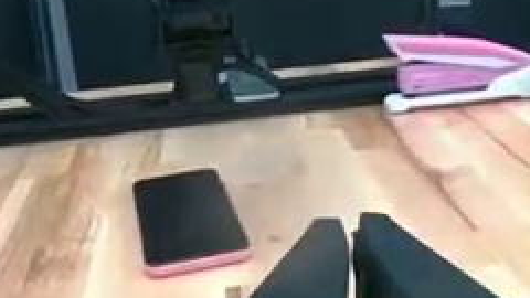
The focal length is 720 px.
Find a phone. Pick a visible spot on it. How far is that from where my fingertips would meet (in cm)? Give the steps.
Where the fingertips would meet: at (348, 243), depth ≈ 10.9 cm
Phone: at (193, 230), depth ≈ 52.4 cm
Forward = object depth - fingertip depth = 52.4 - 10.9 = 41.5 cm
Right of the fingertips ≈ -7.3 cm
Down from the fingertips ≈ 6.1 cm
Distance = √(forward² + right² + down²) = √(41.5² + (-7.3)² + 6.1²) = 42.6 cm
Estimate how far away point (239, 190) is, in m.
0.592
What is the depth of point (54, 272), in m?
0.489
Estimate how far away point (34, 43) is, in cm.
145.9
